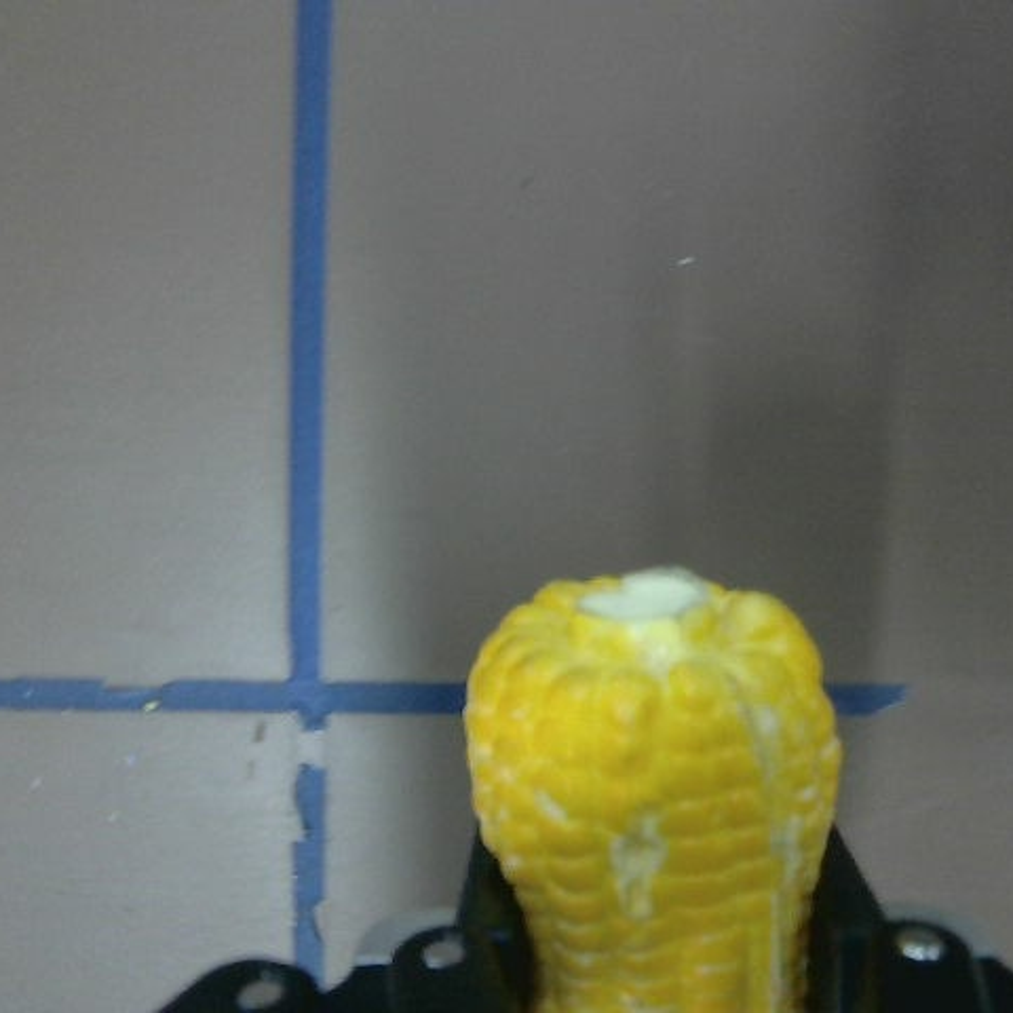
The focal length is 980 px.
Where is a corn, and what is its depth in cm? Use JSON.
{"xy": [648, 718], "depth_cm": 12.0}
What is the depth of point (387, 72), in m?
0.29
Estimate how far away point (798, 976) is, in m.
0.13
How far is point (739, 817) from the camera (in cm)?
12.3
